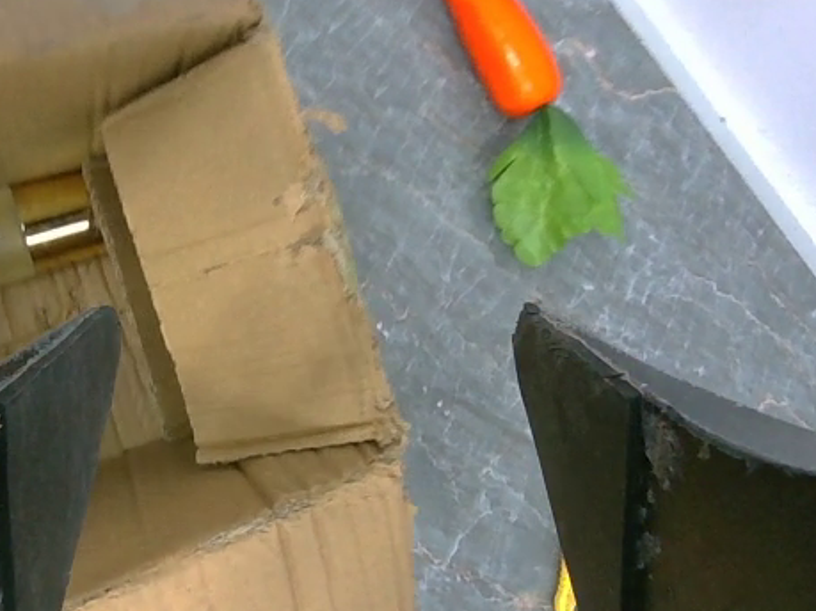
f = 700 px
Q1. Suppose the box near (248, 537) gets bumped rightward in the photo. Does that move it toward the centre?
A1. yes

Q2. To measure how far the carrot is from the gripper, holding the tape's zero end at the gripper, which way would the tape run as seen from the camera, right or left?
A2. right

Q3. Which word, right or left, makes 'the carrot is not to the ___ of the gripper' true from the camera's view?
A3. left

